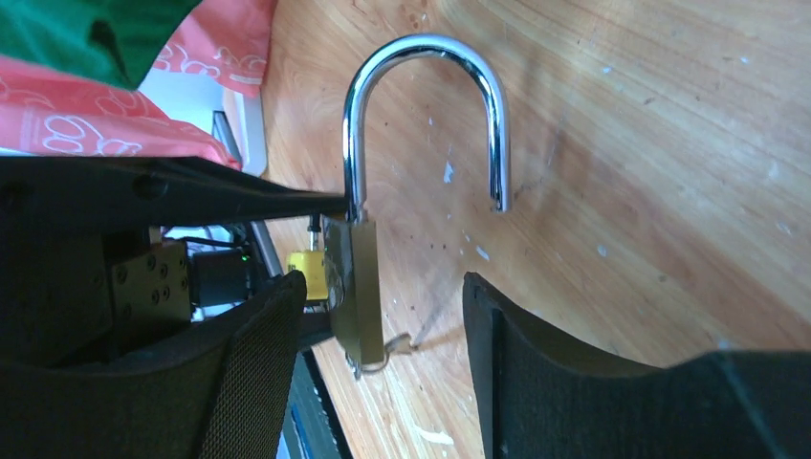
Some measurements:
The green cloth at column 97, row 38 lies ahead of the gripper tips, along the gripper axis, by 0.027 m.
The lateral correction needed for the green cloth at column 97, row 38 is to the left.
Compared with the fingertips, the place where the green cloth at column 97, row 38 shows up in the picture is higher.
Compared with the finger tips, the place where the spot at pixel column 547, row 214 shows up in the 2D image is higher.
